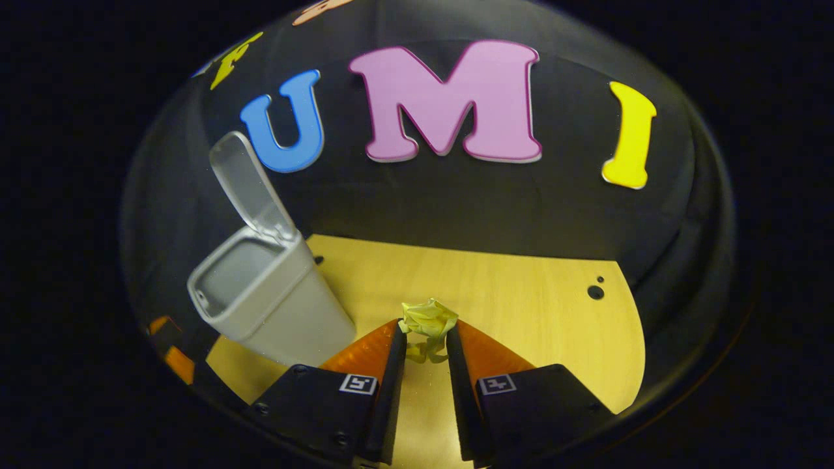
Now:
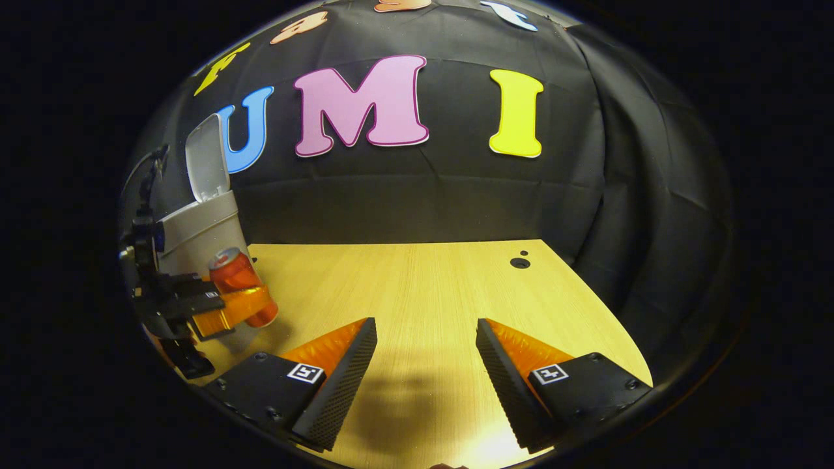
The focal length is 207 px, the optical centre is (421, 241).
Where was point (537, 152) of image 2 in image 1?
[642, 184]
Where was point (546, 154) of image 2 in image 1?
[648, 185]
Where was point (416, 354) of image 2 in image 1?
hidden
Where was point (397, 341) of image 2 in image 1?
hidden
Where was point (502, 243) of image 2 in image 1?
[589, 262]
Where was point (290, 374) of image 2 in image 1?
on the gripper
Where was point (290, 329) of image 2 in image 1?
hidden
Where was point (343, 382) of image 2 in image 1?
on the gripper
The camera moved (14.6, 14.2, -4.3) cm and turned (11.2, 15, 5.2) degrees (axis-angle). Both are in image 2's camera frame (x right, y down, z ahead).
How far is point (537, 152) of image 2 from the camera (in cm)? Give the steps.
Match in image 1: (642, 184)
Lens distortion: too large to triangulate
Depth ≈ 50.1 cm
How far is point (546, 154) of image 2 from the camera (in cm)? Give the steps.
Match in image 1: (648, 185)
Lens distortion: too large to triangulate
Depth ≈ 50.4 cm
